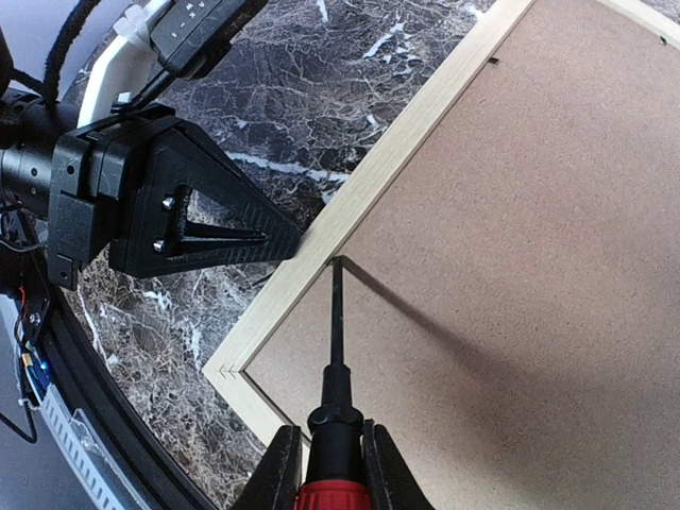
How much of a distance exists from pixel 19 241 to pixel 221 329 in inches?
12.88

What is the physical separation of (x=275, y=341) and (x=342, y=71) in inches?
6.81

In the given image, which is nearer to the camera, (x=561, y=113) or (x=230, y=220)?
(x=561, y=113)

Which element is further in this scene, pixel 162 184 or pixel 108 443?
pixel 108 443

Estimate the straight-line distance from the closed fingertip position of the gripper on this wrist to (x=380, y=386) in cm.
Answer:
7.1

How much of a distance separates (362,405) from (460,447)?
0.05 metres

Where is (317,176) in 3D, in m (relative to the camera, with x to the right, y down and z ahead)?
(-0.008, -0.046, 0.210)

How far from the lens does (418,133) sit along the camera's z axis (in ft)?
0.57

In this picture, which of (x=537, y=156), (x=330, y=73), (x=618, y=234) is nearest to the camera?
(x=618, y=234)

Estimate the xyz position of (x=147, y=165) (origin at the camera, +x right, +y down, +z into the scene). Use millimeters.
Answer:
(-72, -35, 128)

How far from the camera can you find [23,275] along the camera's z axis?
306 mm

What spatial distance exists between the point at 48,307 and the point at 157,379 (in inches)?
6.59

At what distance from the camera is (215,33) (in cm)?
11.3

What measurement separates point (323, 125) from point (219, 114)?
0.295ft

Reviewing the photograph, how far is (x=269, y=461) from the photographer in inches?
2.70

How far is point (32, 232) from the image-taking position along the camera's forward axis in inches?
13.24

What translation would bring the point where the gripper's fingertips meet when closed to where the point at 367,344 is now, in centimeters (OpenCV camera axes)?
(1.7, -1.0, 7.3)

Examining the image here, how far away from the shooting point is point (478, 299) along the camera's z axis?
152mm

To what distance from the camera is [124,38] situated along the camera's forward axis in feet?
0.34

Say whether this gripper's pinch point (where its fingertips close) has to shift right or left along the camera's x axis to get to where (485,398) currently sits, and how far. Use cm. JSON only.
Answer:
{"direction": "right", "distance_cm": 6.8}

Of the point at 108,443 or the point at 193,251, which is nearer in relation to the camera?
the point at 193,251

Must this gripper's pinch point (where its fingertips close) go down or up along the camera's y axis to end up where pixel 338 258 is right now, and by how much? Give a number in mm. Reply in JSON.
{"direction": "up", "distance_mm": 50}

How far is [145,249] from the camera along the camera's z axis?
0.15 metres

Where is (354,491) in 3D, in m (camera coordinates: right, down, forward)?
(0.005, 0.046, 0.061)

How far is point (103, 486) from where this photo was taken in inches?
8.87

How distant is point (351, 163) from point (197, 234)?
9.5cm

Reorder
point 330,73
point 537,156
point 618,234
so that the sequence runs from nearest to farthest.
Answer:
point 618,234 → point 537,156 → point 330,73
